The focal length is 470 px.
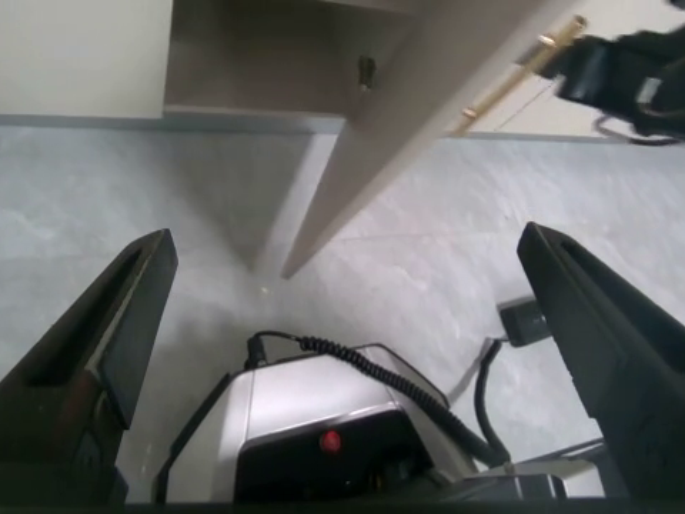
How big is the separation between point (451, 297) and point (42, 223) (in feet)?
2.751

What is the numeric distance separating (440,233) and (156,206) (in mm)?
642

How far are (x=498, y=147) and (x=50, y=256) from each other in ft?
3.636

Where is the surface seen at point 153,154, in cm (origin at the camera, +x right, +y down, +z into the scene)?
(-36.8, -19.7, 88.6)

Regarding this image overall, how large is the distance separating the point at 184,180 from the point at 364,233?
0.395m

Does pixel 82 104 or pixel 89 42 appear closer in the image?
pixel 89 42

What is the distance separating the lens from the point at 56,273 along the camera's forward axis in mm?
753

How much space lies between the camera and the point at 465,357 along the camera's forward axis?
1048 millimetres

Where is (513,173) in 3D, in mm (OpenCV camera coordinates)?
(459, -226, 1298)

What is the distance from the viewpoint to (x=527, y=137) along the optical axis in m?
1.342

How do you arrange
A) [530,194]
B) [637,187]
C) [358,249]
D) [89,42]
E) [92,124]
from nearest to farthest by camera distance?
[89,42], [92,124], [358,249], [530,194], [637,187]

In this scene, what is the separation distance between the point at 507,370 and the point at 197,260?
727 mm

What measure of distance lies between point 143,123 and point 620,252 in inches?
51.46

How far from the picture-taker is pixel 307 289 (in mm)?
939

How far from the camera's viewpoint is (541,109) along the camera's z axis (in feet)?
3.566

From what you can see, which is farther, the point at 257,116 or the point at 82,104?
the point at 257,116

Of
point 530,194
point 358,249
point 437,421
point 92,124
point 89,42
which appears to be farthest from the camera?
point 530,194

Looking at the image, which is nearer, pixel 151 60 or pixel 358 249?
pixel 151 60

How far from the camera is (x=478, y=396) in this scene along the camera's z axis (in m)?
1.019

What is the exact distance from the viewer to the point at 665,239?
1.502 meters

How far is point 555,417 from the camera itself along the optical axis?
3.612 ft

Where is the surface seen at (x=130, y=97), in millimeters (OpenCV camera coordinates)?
(-339, -253, 726)

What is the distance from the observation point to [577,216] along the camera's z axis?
1353mm
